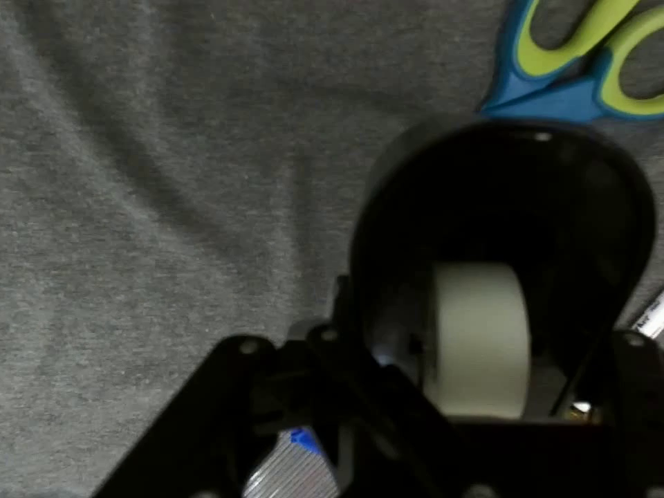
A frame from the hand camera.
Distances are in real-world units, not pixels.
Query: How far is the spot at pixel (88, 182) located from the spot at pixel (324, 328)? Reply in plain English.
Result: A string stretched from the spot at pixel (88, 182) to the spot at pixel (324, 328) would measure 143 mm.
Query: How far is the spot at pixel (93, 226) located from the spot at pixel (555, 360)? Reply in plain English.
Result: A string stretched from the spot at pixel (93, 226) to the spot at pixel (555, 360) would measure 192 mm.
Query: How far is the spot at pixel (385, 32) located from the spot at pixel (75, 382)? Reply in plain English.
Result: A string stretched from the spot at pixel (385, 32) to the spot at pixel (75, 382) would measure 223 mm.
Query: Are the camera and the spot at pixel (303, 317) separated by more than 400 mm?
Result: no
Query: I need to know which is nearer the camera, the spot at pixel (93, 226) or the spot at pixel (324, 328). Reply in plain English.
Result: Of the spot at pixel (324, 328) and the spot at pixel (93, 226), the one nearer the lens is the spot at pixel (324, 328).
Query: Estimate the distance between the camera and the spot at pixel (555, 360). Reply in plain English.
Result: The spot at pixel (555, 360) sits 133 mm from the camera.
Query: So which is further, the spot at pixel (385, 32) or the spot at pixel (75, 382)? Reply in plain English.
Result: In this photo, of the spot at pixel (385, 32) and the spot at pixel (75, 382), the more distant one is the spot at pixel (75, 382).
Query: Can you tell how far the spot at pixel (88, 182) is from the camera? Reply in plain English.
Result: The spot at pixel (88, 182) appears at a camera distance of 217 mm.
